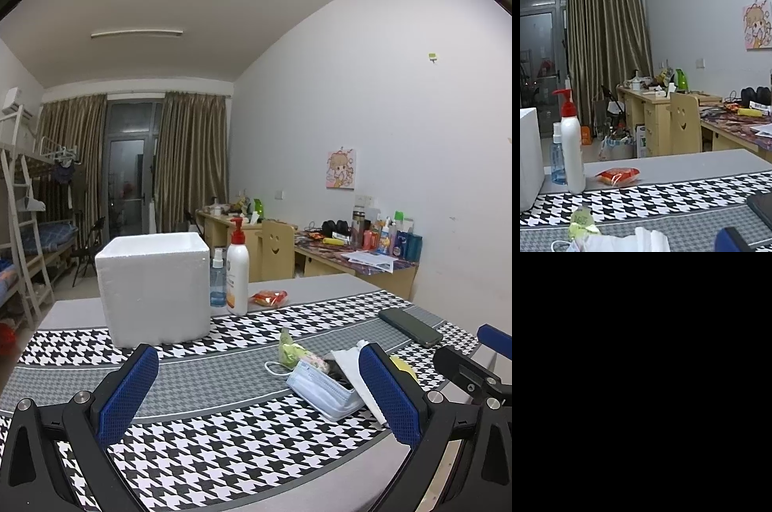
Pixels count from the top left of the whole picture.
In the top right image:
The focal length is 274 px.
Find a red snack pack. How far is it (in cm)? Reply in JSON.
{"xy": [618, 176], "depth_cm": 54.5}
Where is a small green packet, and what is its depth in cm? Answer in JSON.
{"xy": [582, 222], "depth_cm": 35.9}
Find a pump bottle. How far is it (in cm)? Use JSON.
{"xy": [572, 148], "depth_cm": 49.7}
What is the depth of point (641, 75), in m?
3.865
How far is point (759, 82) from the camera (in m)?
1.503
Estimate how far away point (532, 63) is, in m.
3.877
